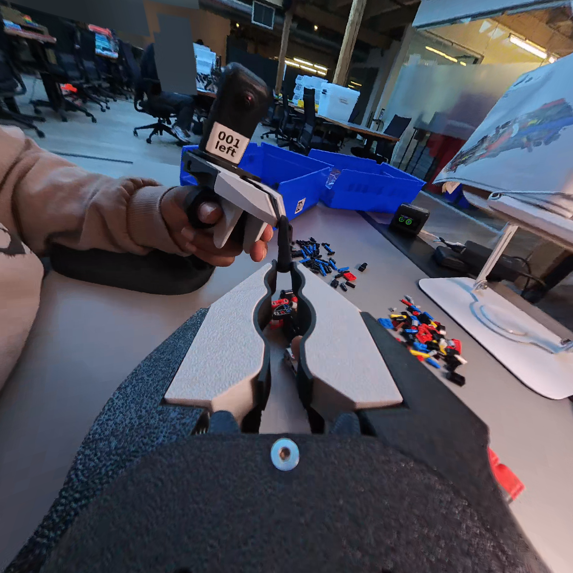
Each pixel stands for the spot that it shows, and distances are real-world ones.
1. how far away is the point at (551, 33) from the point at (110, 133)
A rough figure will do.
Roughly 6.1 meters.
2. From where this photo was taken, how far away is the point at (110, 133)? A rough figure will do.
Roughly 3.2 meters.
3. Tell me how far into the scene the point at (551, 33) sits, measured from the camera. A rough figure will do.
Roughly 3.3 meters.
4. Give an estimate of the distance between the point at (34, 483) and the point at (318, 97). A rough figure will do.
Roughly 5.3 meters.
5. How far away does the point at (549, 96) sit from the point where this was shot? A rough figure will do.
Roughly 0.3 meters.
6. Determine whether the point at (318, 97) or the point at (34, 483) is closer to the camera.
The point at (34, 483).
7. What is the distance between the point at (41, 516) and the point at (549, 96), measured point to point? A rough figure will do.
Roughly 0.6 meters.
8. distance from camera to the point at (383, 138)? A rough figure will do.
Roughly 3.1 meters.
